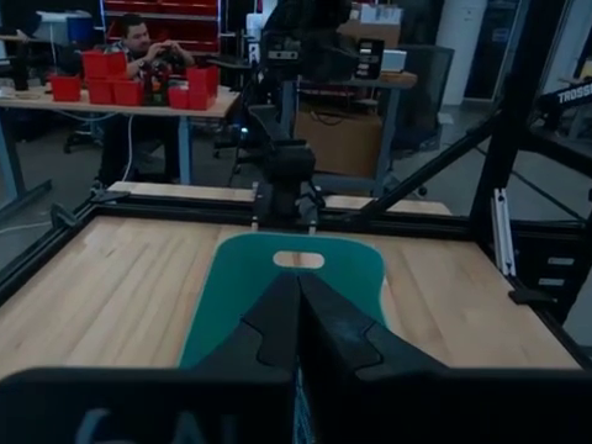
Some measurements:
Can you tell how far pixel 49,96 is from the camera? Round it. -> I'd estimate 223 centimeters.
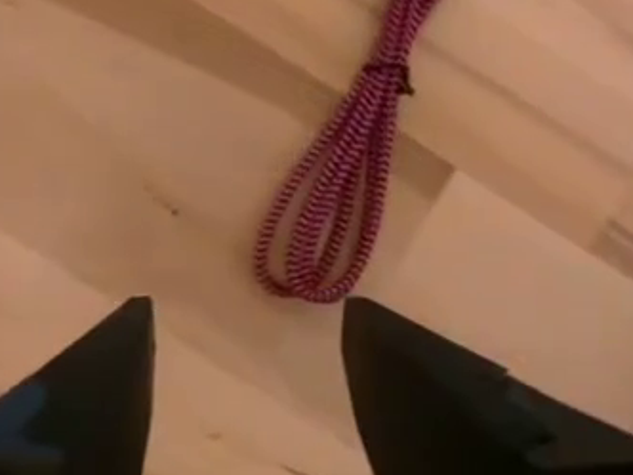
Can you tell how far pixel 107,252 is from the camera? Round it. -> I'd estimate 19 centimeters.
